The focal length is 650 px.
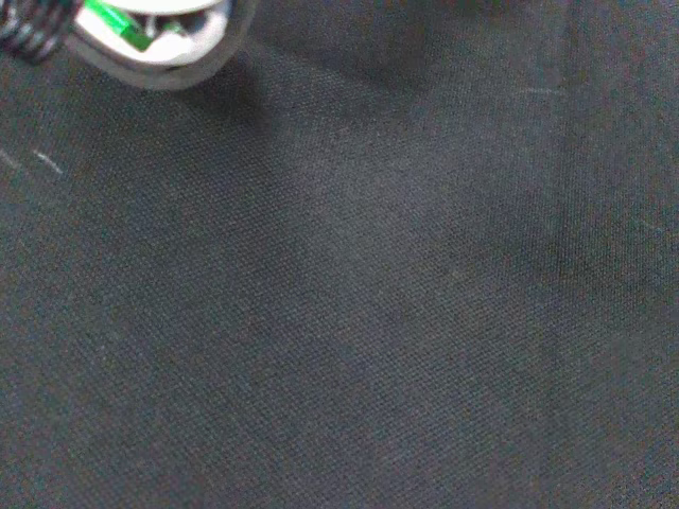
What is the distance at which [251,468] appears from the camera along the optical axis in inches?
4.26

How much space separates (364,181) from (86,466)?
0.237ft

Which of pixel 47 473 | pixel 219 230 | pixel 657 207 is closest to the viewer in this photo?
pixel 47 473

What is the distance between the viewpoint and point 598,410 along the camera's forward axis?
127 mm

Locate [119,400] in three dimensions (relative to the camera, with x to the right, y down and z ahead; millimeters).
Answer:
(-37, 24, 107)

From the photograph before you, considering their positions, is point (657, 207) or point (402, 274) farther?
point (657, 207)

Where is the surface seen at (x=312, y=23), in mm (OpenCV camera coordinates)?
(-7, -51, 143)

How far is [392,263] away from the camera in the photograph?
12.7 cm

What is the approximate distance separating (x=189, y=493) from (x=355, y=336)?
3.9 centimetres

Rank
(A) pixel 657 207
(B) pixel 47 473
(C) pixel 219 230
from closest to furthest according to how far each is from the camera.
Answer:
(B) pixel 47 473 → (C) pixel 219 230 → (A) pixel 657 207

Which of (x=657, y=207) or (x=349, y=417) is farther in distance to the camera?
(x=657, y=207)

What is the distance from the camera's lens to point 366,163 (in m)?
0.134

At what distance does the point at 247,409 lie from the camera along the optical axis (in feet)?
0.365

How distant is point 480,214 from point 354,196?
2.7 centimetres

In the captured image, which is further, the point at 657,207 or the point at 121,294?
the point at 657,207

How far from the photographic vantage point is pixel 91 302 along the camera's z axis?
111 mm

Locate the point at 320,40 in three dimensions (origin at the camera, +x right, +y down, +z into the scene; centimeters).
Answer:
(-0.5, -4.7, 14.2)

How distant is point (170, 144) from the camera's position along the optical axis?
0.410ft

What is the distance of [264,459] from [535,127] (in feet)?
0.306

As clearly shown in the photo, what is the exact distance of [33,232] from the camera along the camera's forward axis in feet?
0.371

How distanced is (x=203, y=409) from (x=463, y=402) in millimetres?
47

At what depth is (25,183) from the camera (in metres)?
0.116
